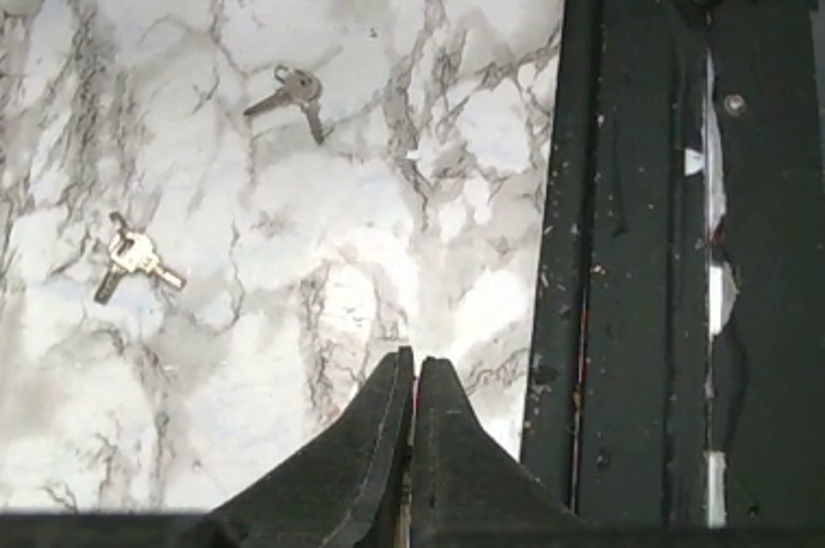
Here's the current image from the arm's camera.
- Is the small silvery key at (x=131, y=251) less than 0.47 meters from where the fingers end? (Y/N)
- Y
